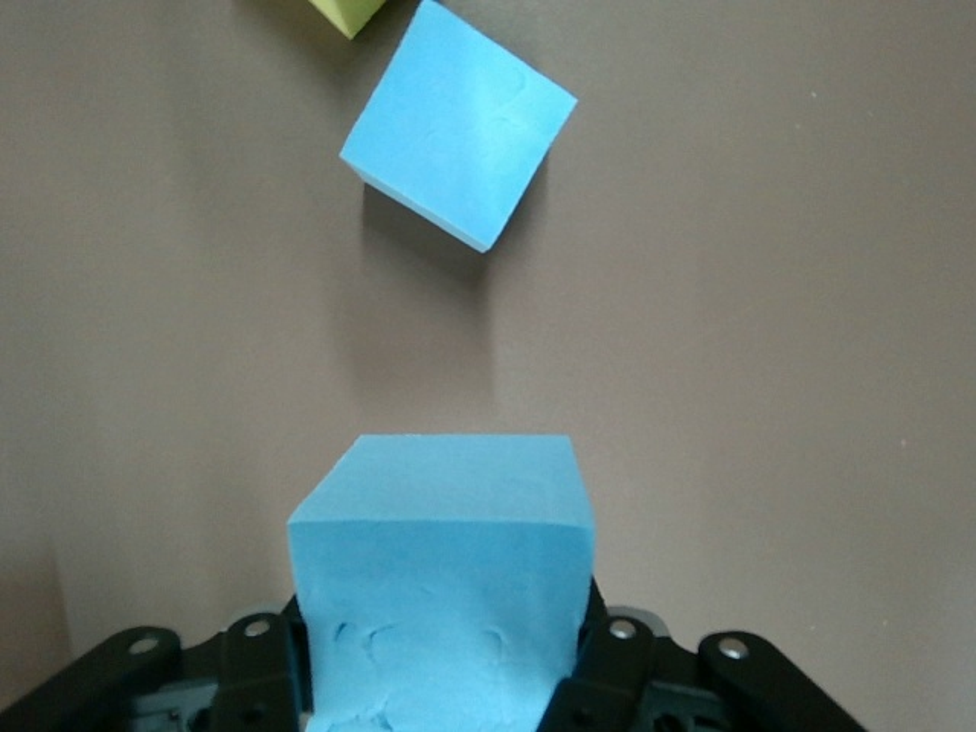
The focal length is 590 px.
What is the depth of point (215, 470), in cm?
27.5
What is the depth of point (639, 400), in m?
0.283
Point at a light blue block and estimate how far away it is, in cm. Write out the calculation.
Pixel: (452, 136)
Endpoints: (409, 207), (502, 47)
Size in the image = √((502 − 409)² + (207 − 47)²) = 185 px
True size ≈ 6.2 cm
Distance = focal length × true size ÷ size in the image = 590 × 6.2 ÷ 185 = 19.8 cm
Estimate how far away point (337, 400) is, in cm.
27.3
